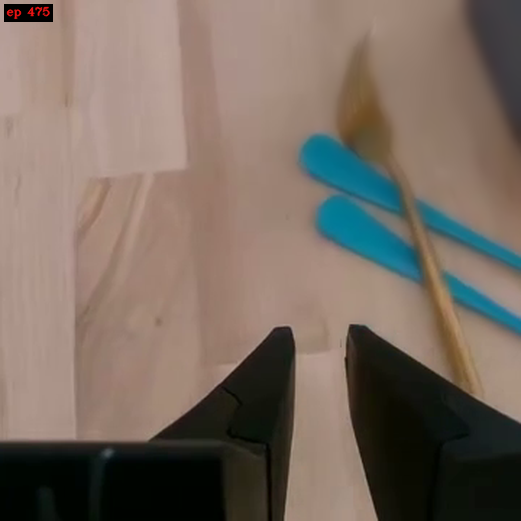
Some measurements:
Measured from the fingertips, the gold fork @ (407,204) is 93 mm away.
